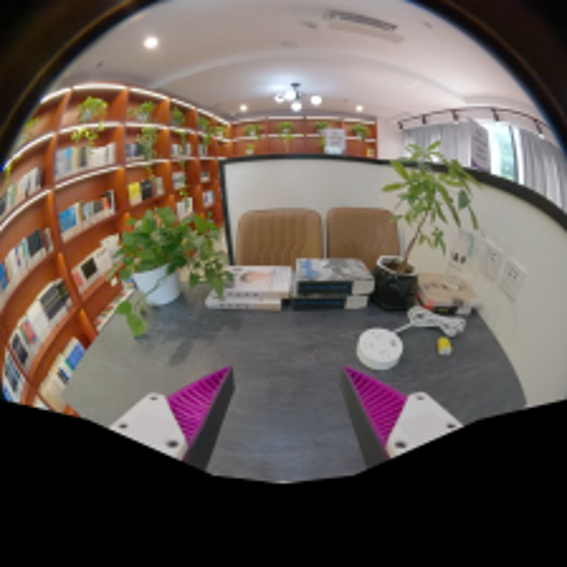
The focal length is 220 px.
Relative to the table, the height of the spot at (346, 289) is 6.0cm.
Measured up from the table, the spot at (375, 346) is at 3.0cm.
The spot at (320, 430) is 0.0cm above the table.
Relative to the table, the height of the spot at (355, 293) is 4.6cm.
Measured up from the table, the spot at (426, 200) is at 29.9cm.
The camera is 36.2cm above the table.
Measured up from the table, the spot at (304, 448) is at 0.0cm.
